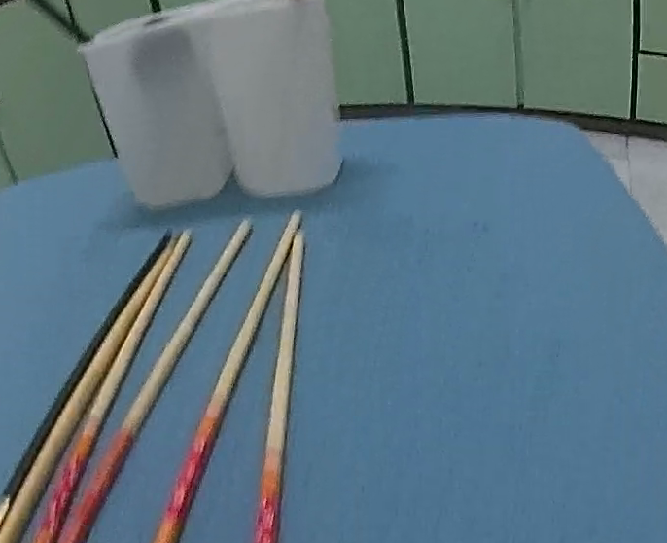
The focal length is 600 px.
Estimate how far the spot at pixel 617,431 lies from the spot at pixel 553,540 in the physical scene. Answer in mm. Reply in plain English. 50 mm or so.
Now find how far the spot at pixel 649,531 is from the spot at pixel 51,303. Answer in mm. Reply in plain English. Around 310 mm.
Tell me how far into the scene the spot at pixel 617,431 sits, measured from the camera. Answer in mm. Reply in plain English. 179 mm or so.
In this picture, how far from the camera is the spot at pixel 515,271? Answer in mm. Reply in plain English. Somewhere near 266 mm.
